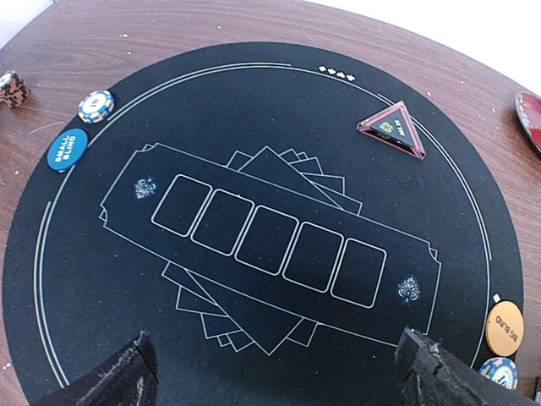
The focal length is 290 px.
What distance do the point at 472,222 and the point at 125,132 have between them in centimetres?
33.3

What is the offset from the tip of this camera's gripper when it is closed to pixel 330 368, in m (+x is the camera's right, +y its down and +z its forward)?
(0.035, 0.056, 0.073)

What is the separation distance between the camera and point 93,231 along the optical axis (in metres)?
0.197

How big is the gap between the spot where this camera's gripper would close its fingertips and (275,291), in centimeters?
9.6

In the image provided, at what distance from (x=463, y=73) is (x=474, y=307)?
0.331m

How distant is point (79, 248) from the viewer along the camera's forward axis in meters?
0.190

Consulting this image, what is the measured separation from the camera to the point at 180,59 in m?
0.291

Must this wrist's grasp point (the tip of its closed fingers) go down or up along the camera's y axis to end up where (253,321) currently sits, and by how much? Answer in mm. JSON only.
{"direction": "down", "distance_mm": 25}

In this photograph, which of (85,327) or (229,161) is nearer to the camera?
(85,327)

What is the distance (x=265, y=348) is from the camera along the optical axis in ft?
0.558

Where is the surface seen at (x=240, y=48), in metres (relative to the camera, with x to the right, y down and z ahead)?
(-0.040, -0.179, 0.304)

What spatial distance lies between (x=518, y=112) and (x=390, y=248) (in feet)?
0.972

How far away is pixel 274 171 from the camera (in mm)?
230

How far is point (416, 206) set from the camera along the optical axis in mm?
222

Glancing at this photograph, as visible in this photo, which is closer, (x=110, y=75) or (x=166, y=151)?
(x=166, y=151)

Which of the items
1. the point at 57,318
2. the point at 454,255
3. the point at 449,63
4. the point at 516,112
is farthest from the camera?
the point at 449,63

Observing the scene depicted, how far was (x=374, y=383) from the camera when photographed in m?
0.160

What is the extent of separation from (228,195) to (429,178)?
178 millimetres

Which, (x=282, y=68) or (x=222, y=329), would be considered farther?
(x=282, y=68)

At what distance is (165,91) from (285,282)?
0.219 meters

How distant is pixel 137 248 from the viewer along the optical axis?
0.637ft

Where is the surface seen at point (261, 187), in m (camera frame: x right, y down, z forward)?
(-0.010, -0.010, 0.222)

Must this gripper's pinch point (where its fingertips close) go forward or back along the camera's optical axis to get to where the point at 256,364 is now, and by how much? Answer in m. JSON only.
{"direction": "forward", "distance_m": 0.073}

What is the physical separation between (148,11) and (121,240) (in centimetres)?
37.7

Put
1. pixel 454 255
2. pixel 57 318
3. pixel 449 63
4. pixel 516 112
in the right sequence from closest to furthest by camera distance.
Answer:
pixel 57 318 → pixel 454 255 → pixel 516 112 → pixel 449 63

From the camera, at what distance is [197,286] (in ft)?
0.610

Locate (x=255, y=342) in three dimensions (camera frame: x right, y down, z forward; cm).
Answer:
(-1.2, 9.3, 17.2)
